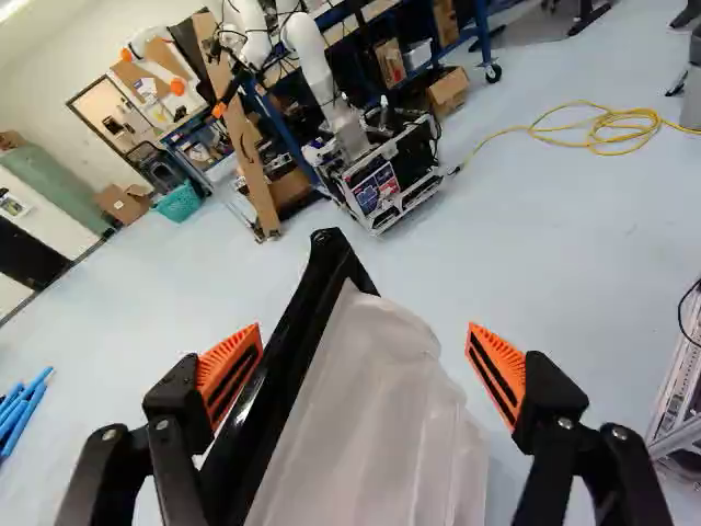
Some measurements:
What depth would a depth sensor at the camera report for the spot at pixel (75, 287)?

Around 3.82m.

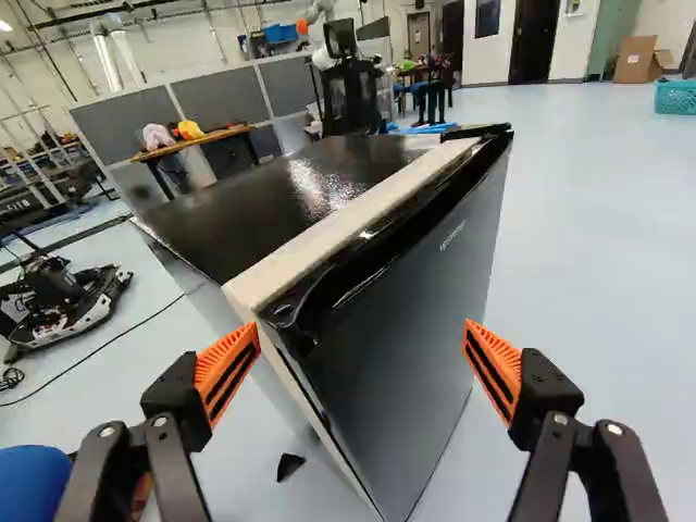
What depth would a depth sensor at the camera report for the spot at pixel (140, 314)?

Around 1.51m.

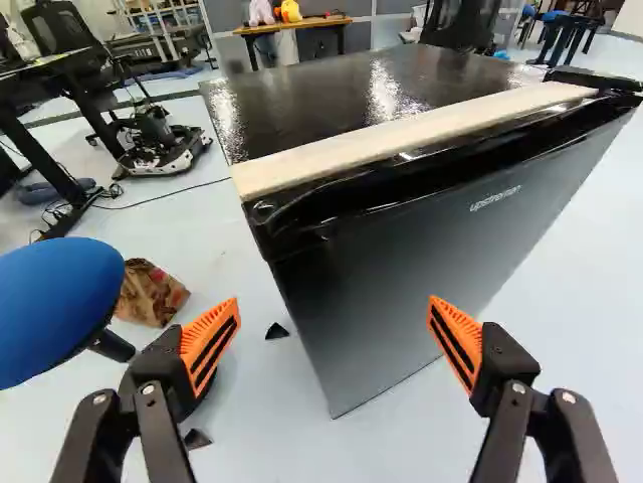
What depth would a depth sensor at the camera report for the spot at pixel (143, 165)?

Around 1.67m.

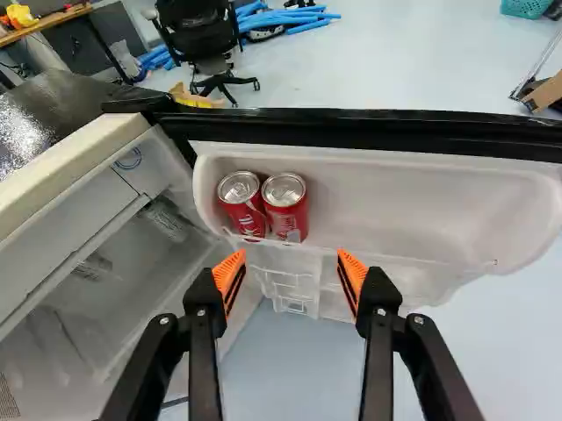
What depth would a depth sensor at the camera report for the spot at pixel (113, 401)?

Around 0.08m.

